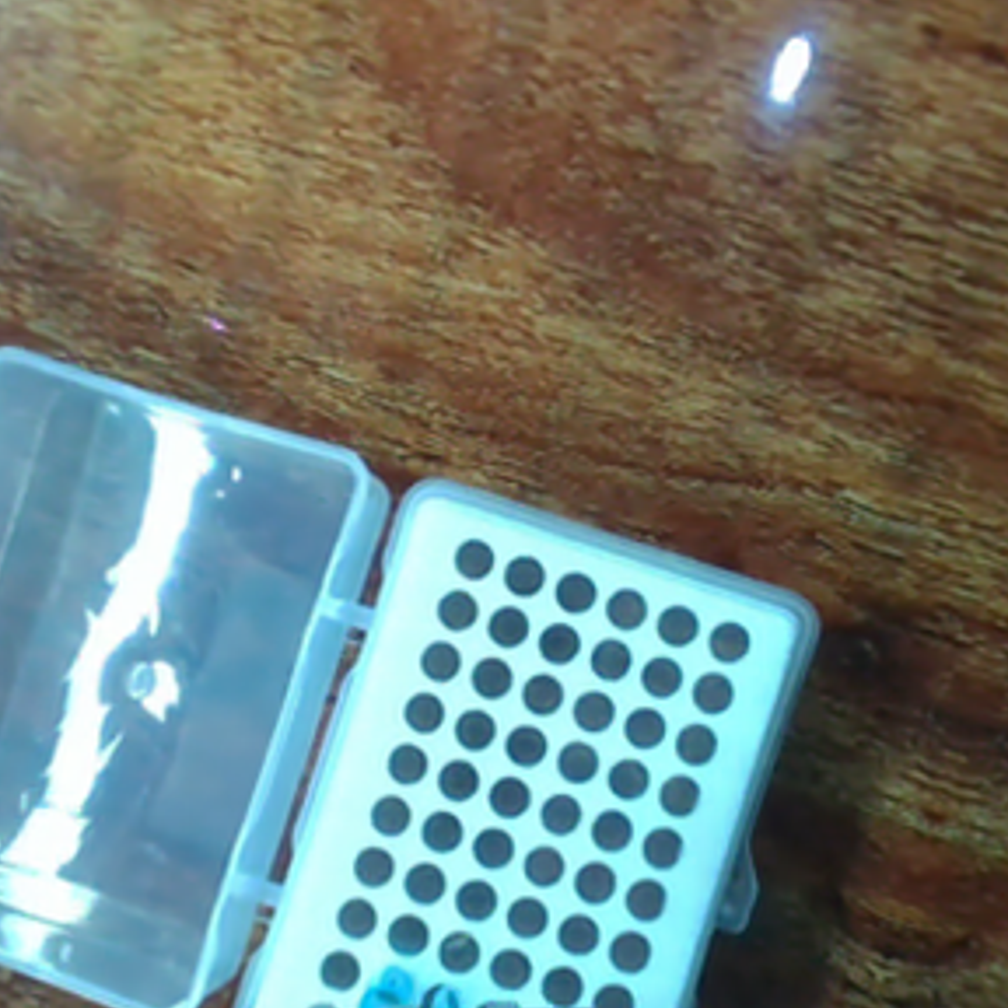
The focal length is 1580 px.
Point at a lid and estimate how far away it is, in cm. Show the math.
Location: (106, 663)
Endpoints: (14, 968), (186, 406)
Apparent span = √((186 - 14)² + (968 - 406)²) = 588 px
Physical span ≈ 12.9 cm
Distance = focal length · physical span / apparent span = 1580 · 12.9 / 588 = 34.7 cm
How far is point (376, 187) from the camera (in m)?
0.365
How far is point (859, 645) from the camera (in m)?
0.363
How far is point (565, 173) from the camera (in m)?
0.365
